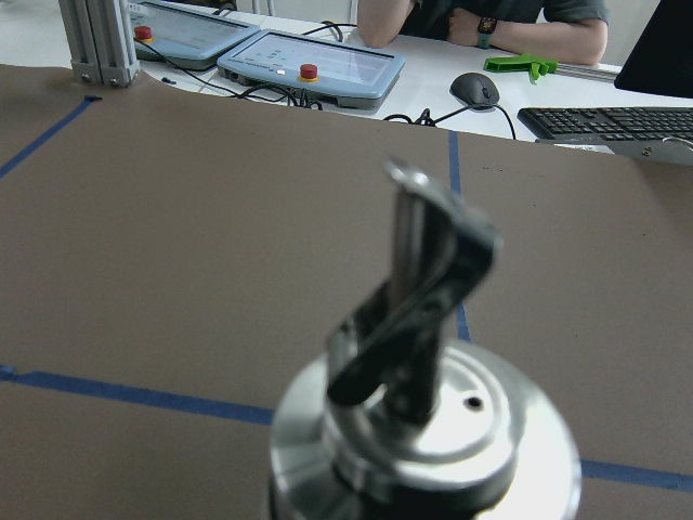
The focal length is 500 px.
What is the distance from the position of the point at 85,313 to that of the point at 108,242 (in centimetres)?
7.4

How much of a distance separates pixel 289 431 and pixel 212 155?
1.203 ft

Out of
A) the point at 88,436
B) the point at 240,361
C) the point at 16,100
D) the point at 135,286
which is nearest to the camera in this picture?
the point at 88,436

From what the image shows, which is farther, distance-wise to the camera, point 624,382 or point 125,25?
point 125,25

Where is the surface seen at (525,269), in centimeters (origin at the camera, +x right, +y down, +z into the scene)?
(14.5, 0.9, 40.8)

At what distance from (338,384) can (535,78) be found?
3.385 ft

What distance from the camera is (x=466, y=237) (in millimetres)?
130

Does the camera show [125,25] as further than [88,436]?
Yes

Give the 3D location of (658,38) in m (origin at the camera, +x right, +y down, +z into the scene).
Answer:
(0.374, -0.264, 0.598)

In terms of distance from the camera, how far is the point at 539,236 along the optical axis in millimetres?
445

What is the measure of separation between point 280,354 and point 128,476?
107 millimetres

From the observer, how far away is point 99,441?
263mm

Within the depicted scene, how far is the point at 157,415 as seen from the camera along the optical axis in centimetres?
27.8

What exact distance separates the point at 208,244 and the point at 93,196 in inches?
4.58

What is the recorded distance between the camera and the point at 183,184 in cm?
44.8

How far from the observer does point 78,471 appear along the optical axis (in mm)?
250

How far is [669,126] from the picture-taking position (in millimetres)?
866

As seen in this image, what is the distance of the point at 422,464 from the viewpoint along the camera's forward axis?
151 mm

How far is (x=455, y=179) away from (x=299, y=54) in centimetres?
54.8

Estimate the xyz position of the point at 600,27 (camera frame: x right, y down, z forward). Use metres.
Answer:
(0.552, -0.505, 1.091)

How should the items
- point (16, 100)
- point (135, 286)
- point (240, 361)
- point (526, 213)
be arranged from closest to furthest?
point (240, 361) < point (135, 286) < point (526, 213) < point (16, 100)

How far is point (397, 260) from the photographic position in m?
0.145
